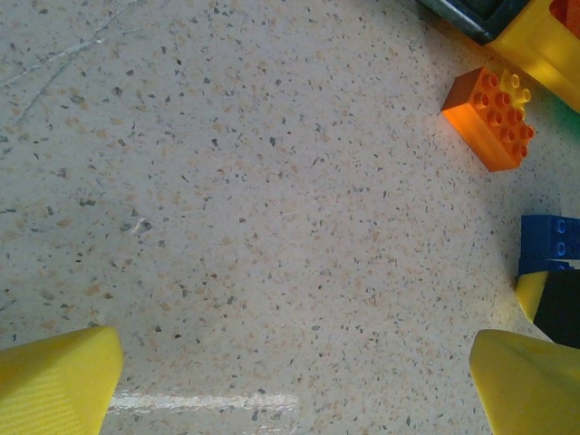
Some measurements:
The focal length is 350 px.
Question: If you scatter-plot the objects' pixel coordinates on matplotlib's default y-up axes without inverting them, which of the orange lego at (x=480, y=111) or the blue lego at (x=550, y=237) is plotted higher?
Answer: the blue lego

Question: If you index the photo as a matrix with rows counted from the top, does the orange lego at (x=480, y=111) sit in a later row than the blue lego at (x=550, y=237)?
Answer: no

